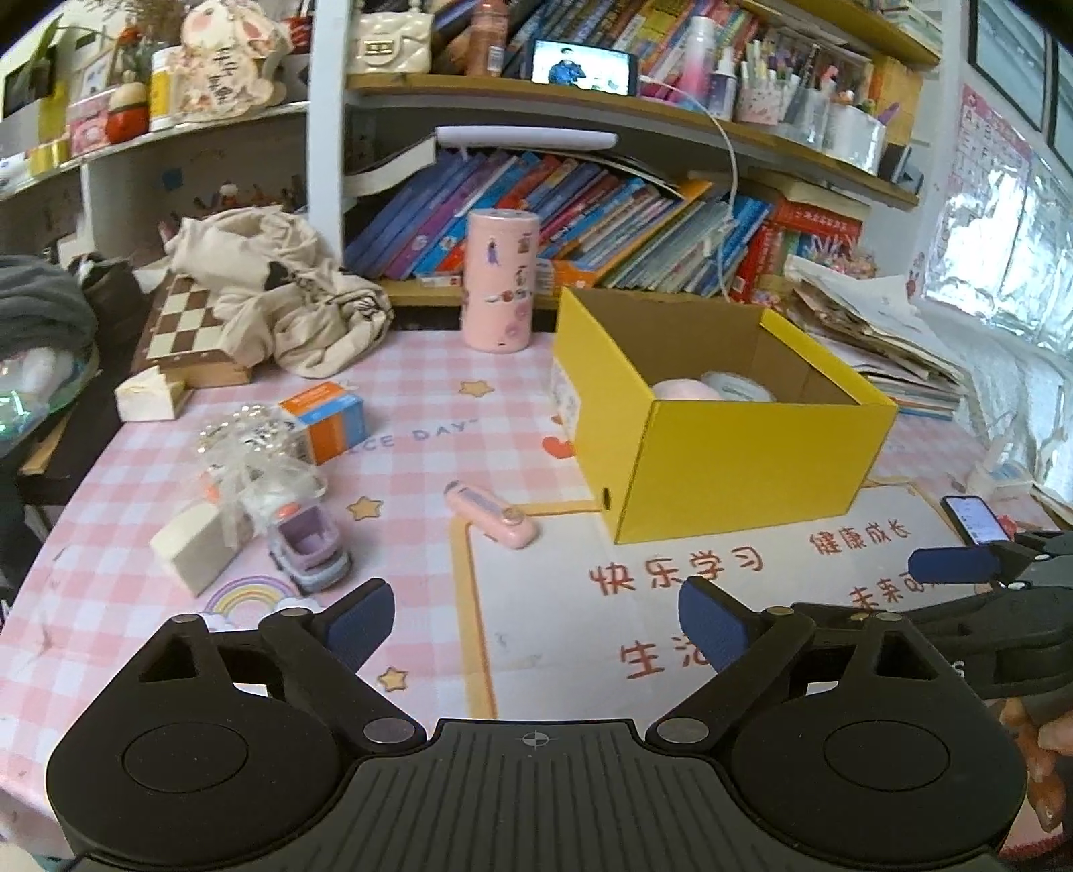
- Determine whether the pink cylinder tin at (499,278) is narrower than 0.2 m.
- Yes
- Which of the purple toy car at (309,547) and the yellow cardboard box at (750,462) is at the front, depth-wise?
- The purple toy car
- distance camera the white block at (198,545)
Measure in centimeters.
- 27 cm
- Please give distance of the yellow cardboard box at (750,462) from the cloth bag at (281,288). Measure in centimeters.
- 49 cm
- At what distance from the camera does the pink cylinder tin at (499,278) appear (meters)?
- 0.54 m
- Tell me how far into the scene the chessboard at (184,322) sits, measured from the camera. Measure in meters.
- 0.45 m
